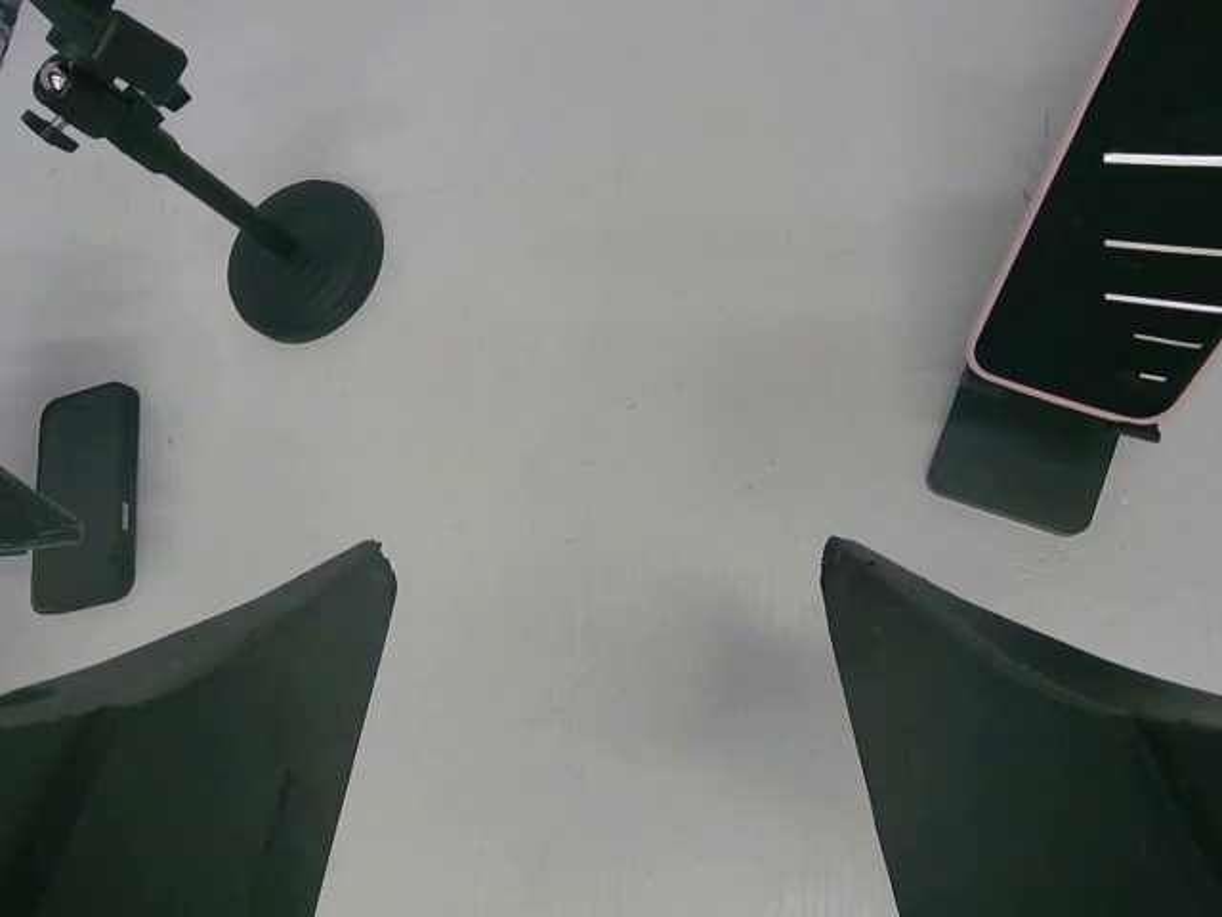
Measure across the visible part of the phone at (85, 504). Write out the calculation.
True size ≈ 15.1 cm
Edge pixels: (82, 607), (89, 388)
Apparent size = √((89 - 82)² + (607 - 388)²) = 219 px
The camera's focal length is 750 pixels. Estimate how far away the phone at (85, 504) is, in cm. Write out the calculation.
Depth = focal length × true size / apparent size = 750 × 15.1 / 219 = 51.7 cm
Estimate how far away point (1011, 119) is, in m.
0.381
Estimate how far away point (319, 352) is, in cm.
47.4
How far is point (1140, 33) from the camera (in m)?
0.211
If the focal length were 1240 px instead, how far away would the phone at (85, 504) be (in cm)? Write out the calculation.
Depth = focal length × true size / apparent size = 1240 × 15.1 / 219 = 85.5 cm
